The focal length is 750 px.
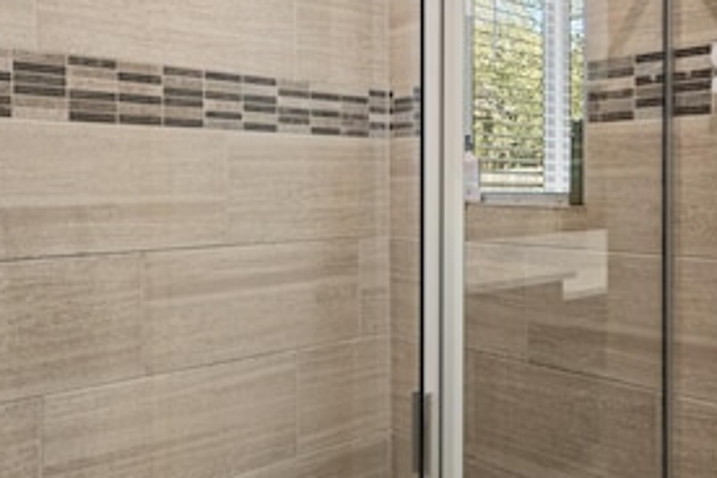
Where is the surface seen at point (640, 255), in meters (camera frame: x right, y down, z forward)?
(0.52, 0.03, 1.31)

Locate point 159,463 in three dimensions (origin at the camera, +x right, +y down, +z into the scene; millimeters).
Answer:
(-292, 351, 1323)

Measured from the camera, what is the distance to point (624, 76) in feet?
4.21

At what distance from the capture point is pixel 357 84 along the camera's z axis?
1145mm

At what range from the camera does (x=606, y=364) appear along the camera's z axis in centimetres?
131

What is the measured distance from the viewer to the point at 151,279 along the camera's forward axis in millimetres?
1276

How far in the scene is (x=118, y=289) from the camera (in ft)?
4.14

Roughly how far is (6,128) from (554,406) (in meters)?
0.93

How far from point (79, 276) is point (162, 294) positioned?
0.38 feet

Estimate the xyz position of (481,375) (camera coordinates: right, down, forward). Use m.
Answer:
(0.19, 0.21, 1.16)

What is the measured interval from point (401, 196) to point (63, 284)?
51 centimetres

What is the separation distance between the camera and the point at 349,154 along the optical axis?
1.16m

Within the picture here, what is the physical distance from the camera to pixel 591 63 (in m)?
1.26

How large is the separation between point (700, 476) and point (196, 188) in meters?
1.00

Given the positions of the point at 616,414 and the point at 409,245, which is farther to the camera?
the point at 616,414

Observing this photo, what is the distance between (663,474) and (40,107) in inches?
47.0

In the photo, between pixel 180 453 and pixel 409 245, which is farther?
pixel 180 453

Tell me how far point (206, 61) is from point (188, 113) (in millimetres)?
86

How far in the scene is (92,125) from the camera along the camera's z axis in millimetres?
1253

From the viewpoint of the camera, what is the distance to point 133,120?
4.11 feet
